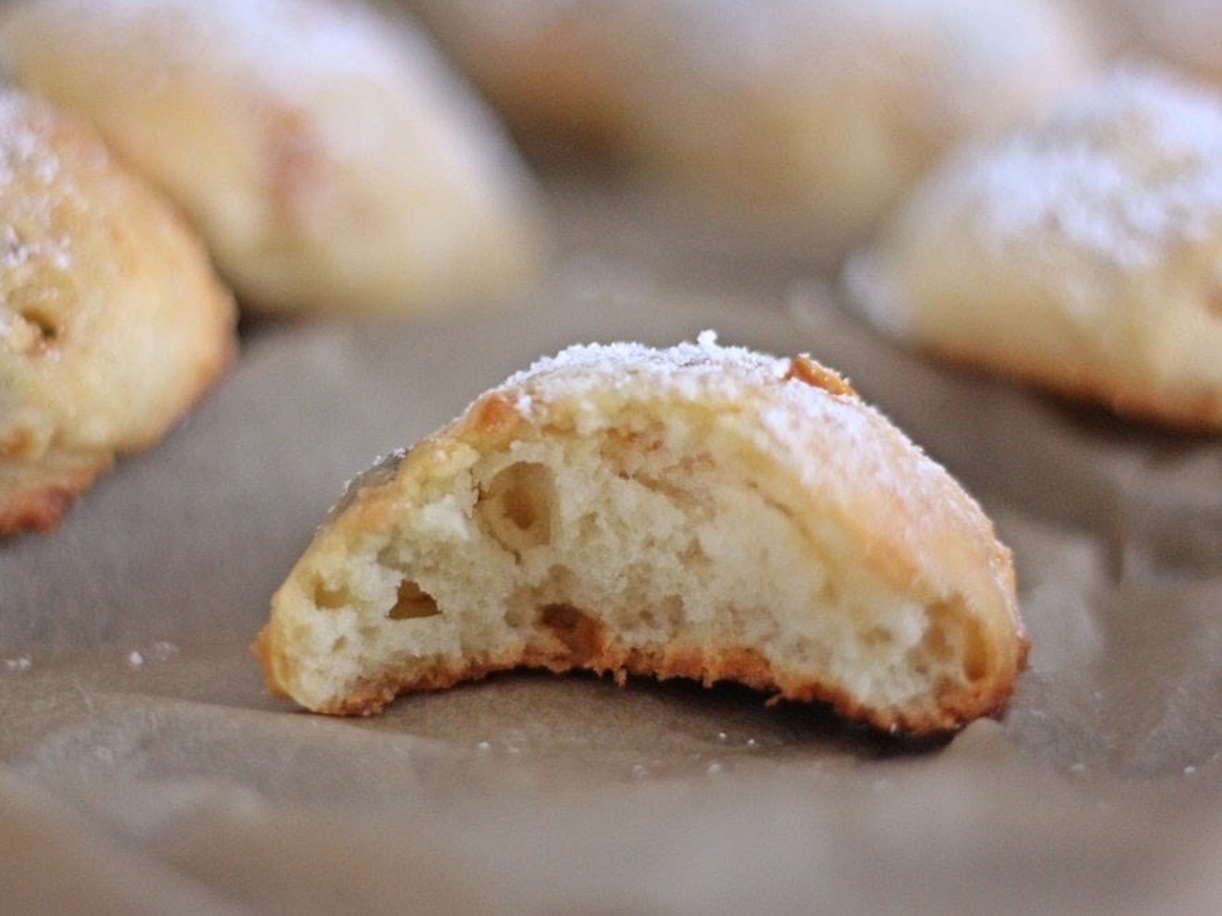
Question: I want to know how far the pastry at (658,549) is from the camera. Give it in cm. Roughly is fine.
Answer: Its depth is about 18 cm.

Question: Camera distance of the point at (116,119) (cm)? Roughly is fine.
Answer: Looks like 24 cm.

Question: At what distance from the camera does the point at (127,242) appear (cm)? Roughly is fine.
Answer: Looks like 22 cm.

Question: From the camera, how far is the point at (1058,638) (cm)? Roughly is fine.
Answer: It's 20 cm away.

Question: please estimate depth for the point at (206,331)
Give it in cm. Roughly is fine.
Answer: About 23 cm.

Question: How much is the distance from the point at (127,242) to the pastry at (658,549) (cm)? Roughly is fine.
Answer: My estimate is 7 cm.

